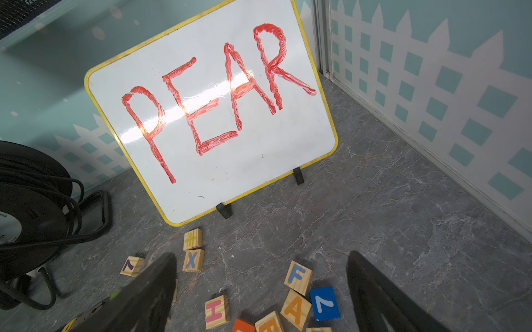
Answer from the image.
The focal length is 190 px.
gripper move toward the block	4.3 cm right / 17.6 cm down / 7.2 cm forward.
claw tip to the board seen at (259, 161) distance	25.2 cm.
